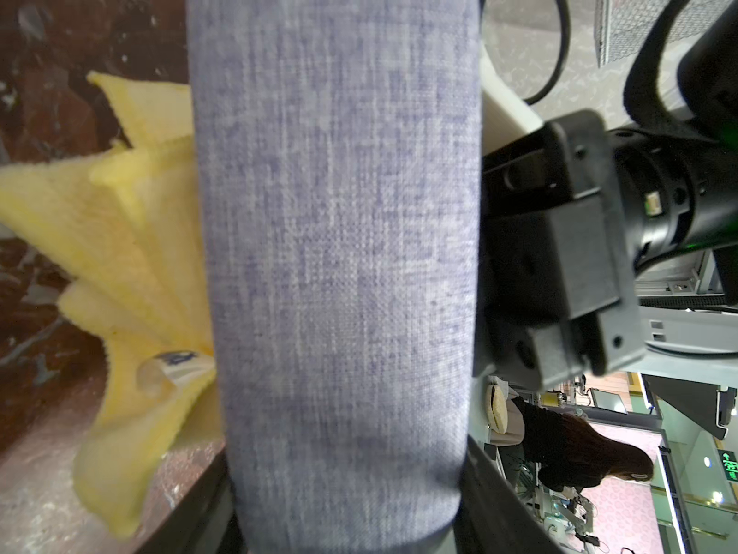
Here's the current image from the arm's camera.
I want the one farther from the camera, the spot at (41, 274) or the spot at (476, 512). The spot at (41, 274).
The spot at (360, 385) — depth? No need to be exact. Roughly 3 inches.
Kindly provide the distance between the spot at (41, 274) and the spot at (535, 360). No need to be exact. Roughly 6 inches.
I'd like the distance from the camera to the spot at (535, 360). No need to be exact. Roughly 3 inches.
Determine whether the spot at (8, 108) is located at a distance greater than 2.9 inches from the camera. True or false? True.
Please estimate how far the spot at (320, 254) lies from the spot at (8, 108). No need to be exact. Roughly 5 inches.
